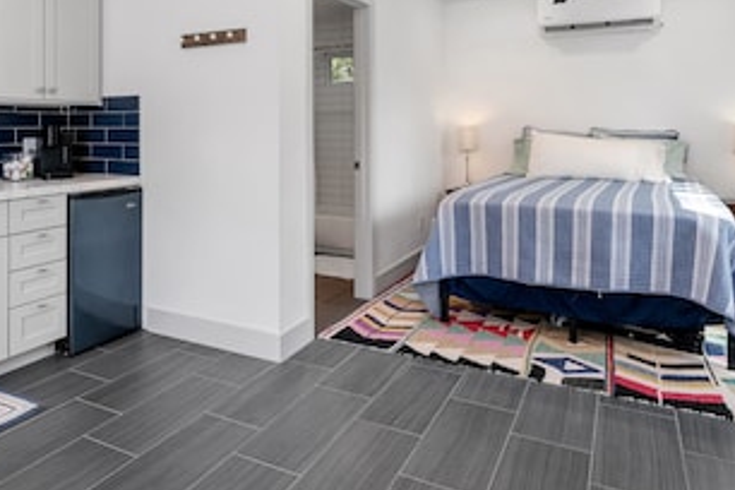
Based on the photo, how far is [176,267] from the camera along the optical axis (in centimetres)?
330

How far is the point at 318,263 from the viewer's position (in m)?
5.15

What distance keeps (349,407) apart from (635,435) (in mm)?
1166

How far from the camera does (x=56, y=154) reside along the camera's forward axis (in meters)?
3.21

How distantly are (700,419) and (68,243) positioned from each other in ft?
10.3

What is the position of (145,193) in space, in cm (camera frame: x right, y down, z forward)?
(-136, -34, 334)

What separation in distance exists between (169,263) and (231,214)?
0.57m

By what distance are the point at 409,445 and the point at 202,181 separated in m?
1.75

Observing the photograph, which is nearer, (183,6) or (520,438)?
(520,438)

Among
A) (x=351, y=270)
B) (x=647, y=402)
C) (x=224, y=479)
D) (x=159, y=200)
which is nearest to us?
(x=224, y=479)

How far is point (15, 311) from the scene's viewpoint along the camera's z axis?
281 centimetres

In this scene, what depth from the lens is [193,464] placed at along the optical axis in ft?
7.25

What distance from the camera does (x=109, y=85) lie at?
3355mm

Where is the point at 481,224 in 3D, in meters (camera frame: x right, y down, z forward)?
(0.67, -0.16, 3.34)

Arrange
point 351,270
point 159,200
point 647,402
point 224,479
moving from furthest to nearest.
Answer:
1. point 351,270
2. point 159,200
3. point 647,402
4. point 224,479

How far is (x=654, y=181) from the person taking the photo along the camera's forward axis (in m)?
4.14

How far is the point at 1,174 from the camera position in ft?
10.7

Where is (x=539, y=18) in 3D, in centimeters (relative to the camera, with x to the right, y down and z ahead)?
(160, -214, 488)

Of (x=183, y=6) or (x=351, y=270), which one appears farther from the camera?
(x=351, y=270)

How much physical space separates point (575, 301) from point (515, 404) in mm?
937

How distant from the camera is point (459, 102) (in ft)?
17.9

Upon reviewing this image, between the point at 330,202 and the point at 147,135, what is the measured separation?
8.40 ft

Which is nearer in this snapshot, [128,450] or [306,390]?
[128,450]
